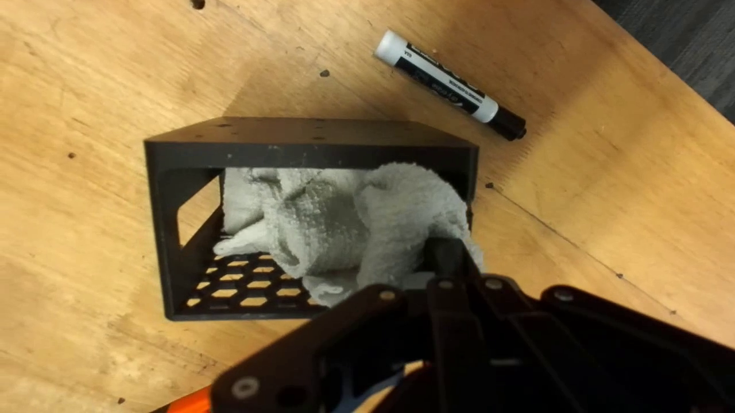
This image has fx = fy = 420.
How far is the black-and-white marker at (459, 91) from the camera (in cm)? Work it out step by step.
Real size ~ 11.8 cm
Endpoints: (380, 41), (525, 133)
Size in the image = sqrt((525 - 380)**2 + (133 - 41)**2) = 172 px
Depth = focal length * real size / size in the image = 420 * 11.8 / 172 = 28.8 cm
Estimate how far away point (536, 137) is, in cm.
31.4
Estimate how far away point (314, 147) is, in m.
0.17
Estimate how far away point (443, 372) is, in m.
0.08
